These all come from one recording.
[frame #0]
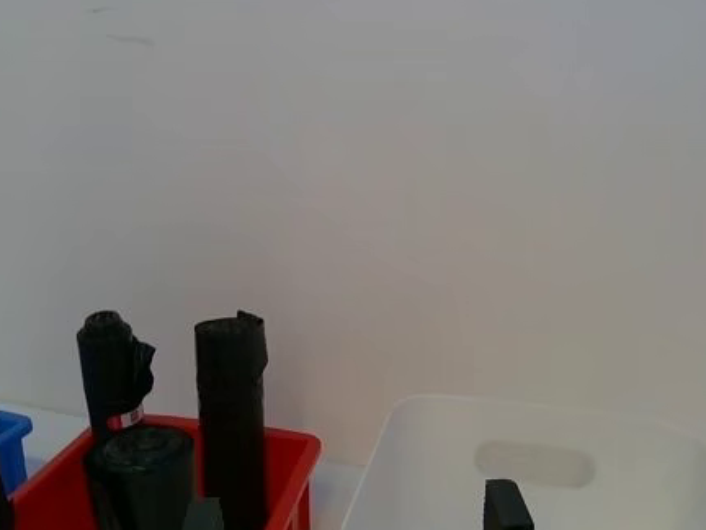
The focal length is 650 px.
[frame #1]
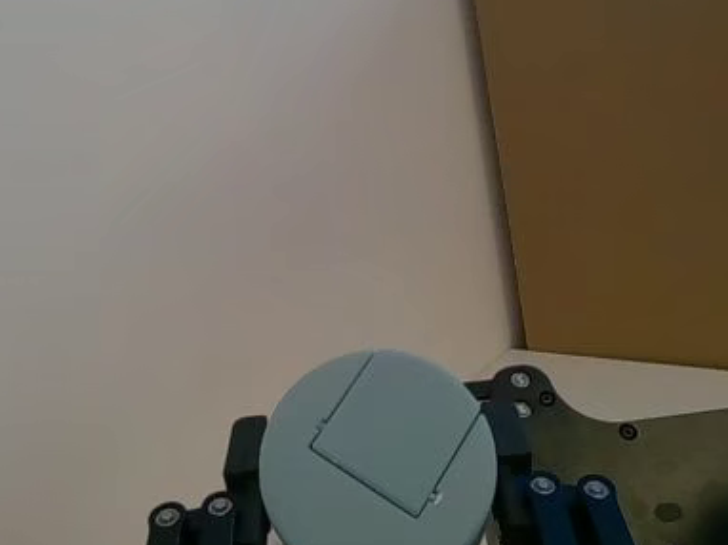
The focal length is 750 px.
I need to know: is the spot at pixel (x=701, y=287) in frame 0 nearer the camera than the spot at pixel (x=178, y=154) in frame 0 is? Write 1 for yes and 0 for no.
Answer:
1
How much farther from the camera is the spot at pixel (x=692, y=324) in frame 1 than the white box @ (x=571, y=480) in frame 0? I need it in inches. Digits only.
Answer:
16.1
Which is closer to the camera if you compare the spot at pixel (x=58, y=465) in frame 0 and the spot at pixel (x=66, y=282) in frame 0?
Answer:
spot at pixel (x=58, y=465) in frame 0
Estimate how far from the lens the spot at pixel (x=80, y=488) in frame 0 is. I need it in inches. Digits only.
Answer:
17.6
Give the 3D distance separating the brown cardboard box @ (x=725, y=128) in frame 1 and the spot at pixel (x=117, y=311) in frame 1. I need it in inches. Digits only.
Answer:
23.7
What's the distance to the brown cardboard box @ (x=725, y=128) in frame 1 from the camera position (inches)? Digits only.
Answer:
29.3
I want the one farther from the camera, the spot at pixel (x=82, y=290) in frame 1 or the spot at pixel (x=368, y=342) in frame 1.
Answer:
spot at pixel (x=368, y=342) in frame 1
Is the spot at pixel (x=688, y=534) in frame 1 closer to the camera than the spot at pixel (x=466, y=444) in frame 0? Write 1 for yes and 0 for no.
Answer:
1
